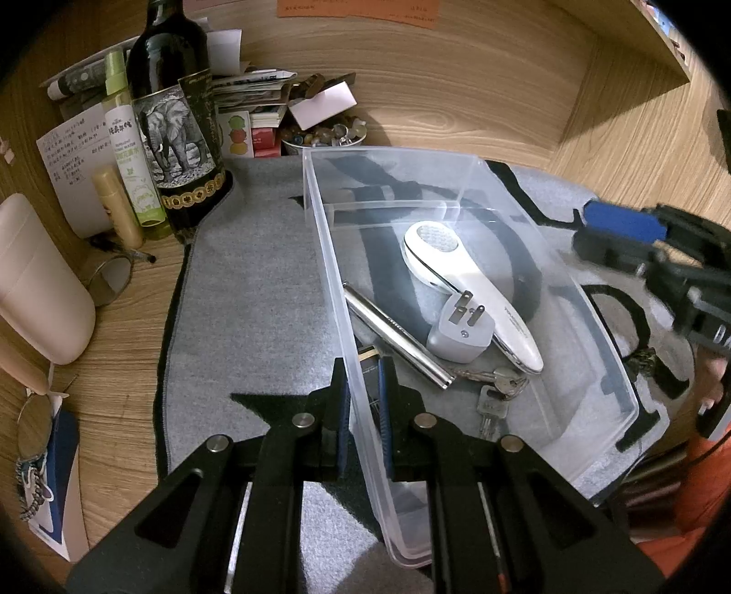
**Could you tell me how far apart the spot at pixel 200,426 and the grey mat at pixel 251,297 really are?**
10.3 centimeters

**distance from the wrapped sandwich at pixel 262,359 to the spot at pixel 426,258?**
I can't see the wrapped sandwich here.

